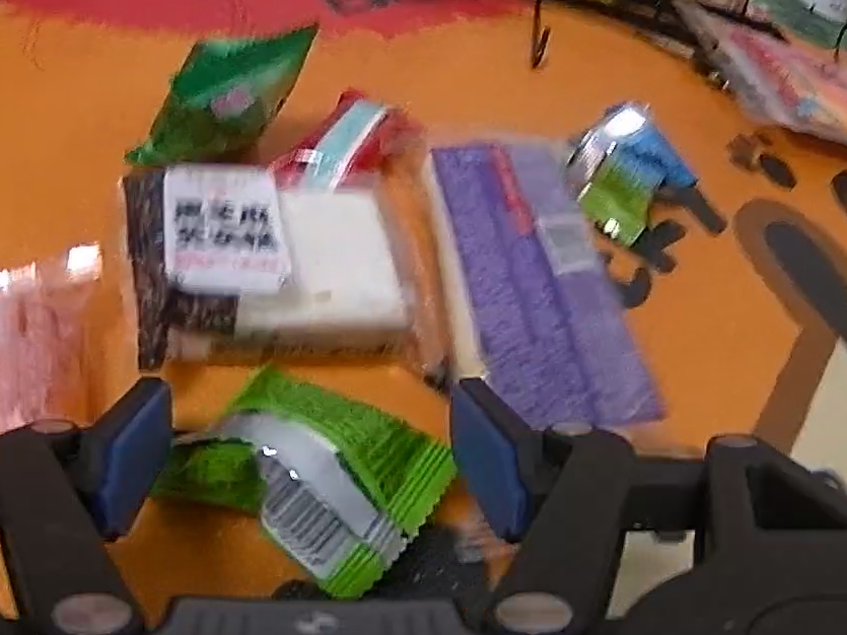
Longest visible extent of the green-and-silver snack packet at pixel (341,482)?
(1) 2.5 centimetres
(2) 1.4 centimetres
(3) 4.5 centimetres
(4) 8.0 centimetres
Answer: 3
